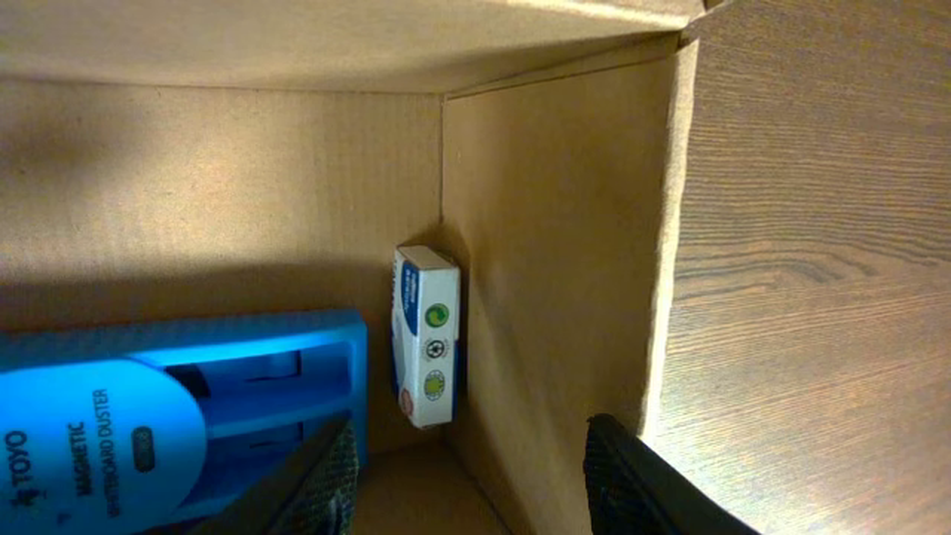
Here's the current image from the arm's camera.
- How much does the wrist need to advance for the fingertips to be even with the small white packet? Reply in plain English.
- About 49 mm along the axis.
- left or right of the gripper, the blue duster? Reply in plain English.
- Pretty sure it's left.
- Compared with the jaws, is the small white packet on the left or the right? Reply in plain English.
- My answer: left.
